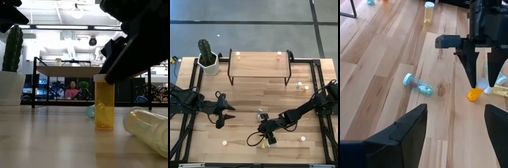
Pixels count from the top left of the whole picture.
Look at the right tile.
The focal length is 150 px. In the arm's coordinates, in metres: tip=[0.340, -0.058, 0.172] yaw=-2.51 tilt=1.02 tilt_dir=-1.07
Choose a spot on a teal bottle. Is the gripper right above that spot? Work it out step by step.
Teal bottle: pixel (419, 85)
Where the gripper would land: (429, 162)
Error right in the image: about -0.033 m
Error up in the image: about 0.152 m
Image right, in the arm's axes = (cos(yaw), sin(yaw)) = (cos(-2.51), sin(-2.51)) = (-0.807, -0.590)
Image up, in the arm's axes = (-sin(yaw), cos(yaw)) = (0.590, -0.807)
Move = error right * image right + error up * image up = -0.033 * (-0.807, -0.590) + 0.152 * (0.590, -0.807) = (0.116, -0.103) m
Target = tip + move = (0.340, -0.058) + (0.116, -0.103) = (0.456, -0.161) m
Distance to move = sqrt(0.116^2 + (-0.103)^2) = 0.155 m
Lined up (within 0.02 m)? 0.155 >= 0.02, so no
